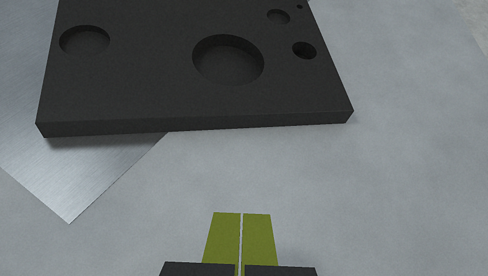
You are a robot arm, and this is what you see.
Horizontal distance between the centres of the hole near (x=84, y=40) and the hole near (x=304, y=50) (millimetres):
162 millimeters
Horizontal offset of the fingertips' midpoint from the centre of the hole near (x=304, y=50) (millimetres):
165 millimeters
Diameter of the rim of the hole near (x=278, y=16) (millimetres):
21 millimeters
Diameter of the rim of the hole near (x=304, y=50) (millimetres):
20 millimeters
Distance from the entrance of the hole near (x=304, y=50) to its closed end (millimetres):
14 millimeters
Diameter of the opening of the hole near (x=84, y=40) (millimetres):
33 millimeters
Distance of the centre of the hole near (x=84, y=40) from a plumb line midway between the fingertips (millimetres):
173 millimeters
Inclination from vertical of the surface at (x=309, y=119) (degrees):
0 deg
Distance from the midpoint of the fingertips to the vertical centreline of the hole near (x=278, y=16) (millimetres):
198 millimeters
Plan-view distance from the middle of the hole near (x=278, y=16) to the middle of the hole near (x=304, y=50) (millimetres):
43 millimeters
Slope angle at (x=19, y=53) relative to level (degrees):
0 deg
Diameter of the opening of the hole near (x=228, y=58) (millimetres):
54 millimeters
